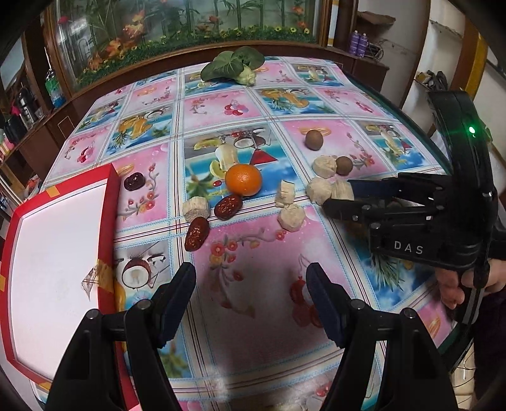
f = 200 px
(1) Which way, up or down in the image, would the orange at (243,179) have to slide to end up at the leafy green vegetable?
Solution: up
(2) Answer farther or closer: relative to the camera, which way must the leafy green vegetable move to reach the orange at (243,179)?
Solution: closer
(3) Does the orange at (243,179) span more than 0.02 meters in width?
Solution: yes
